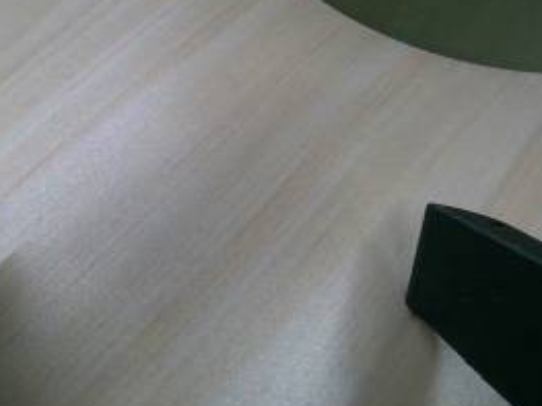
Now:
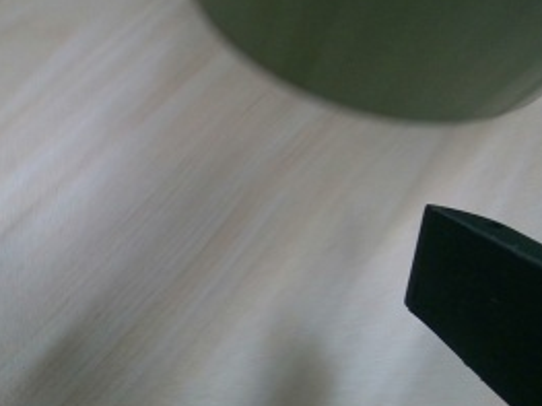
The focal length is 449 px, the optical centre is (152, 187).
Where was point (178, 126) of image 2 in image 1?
[234, 62]
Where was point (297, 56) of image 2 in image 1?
out of view
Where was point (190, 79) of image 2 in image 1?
[249, 8]
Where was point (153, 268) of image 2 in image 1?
[203, 229]
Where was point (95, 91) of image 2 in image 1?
[135, 20]
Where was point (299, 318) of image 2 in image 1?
[390, 298]
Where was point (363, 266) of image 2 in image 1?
hidden
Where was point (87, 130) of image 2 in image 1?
[124, 64]
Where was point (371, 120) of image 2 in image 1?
[476, 61]
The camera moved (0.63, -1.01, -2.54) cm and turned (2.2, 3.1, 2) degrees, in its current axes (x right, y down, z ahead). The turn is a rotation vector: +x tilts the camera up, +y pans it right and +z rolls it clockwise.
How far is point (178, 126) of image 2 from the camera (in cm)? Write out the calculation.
In image 1: (234, 62)
Lens distortion: small
Without the rotation = (234, 62) rotated by (-2.2, -3.1, -2) degrees = (204, 79)
Shift in y = 79 - 126 = -47 px
Pixels from centre = 79 - 187 = -108 px
Depth = (focal length * move down - pixels from centre * move ahead) / shift = (449 * (-1.01) - (-108) * (-2.54)) / (-47) = (-453.49 - 274.32) / (-47) = -727.81 / (-47) = 15.5 cm
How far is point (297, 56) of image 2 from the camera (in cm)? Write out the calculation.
In image 1: out of view, so can't triangulate
Estimated depth ~ 15.0 cm
